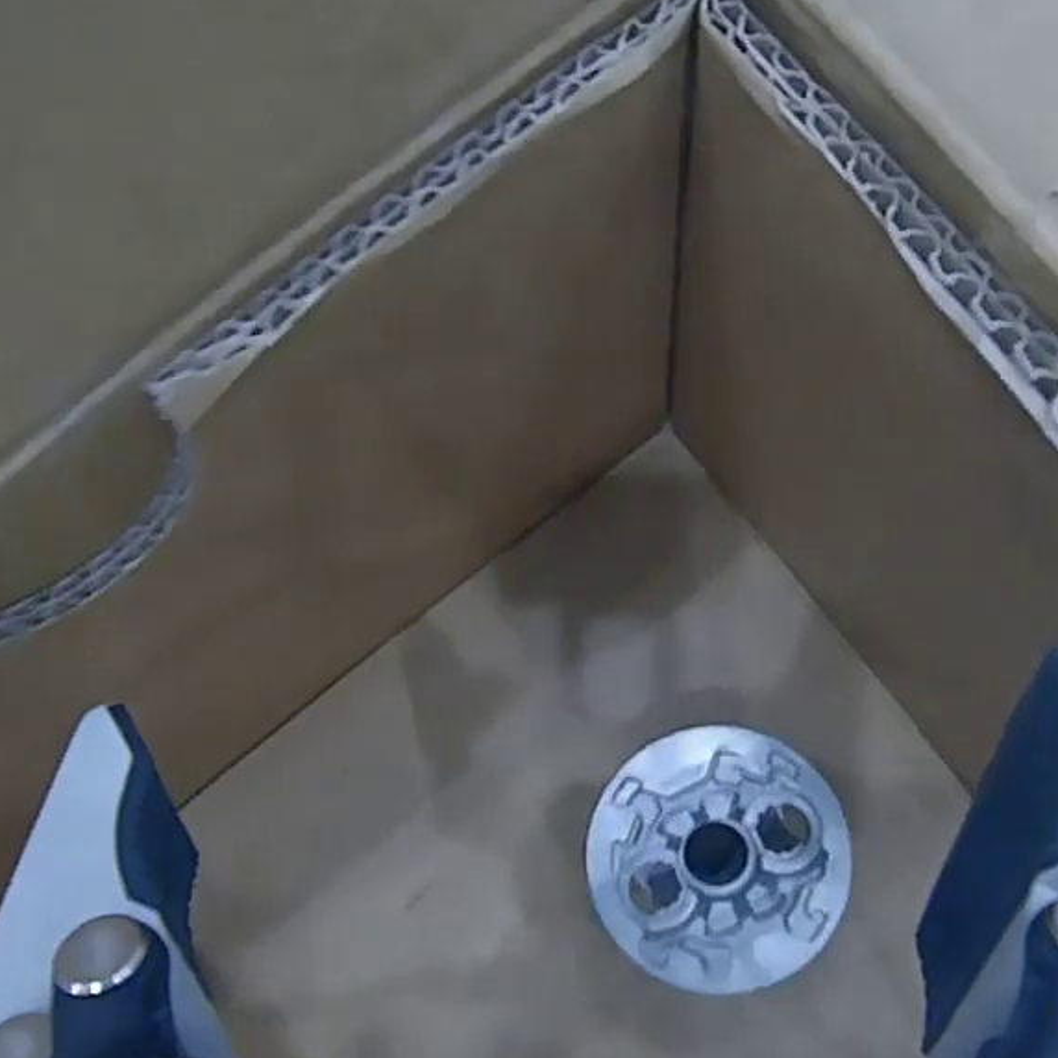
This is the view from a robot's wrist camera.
<question>narrower than 100mm, the round metal disc at <714, 842>?</question>
<answer>yep</answer>
<question>For the log: distance between the box at <165, 185> and the round metal disc at <714, 842>?</question>
<answer>~158mm</answer>
<question>Pick the nearer of the box at <165, 185> and the round metal disc at <714, 842>.</question>
<answer>the box</answer>
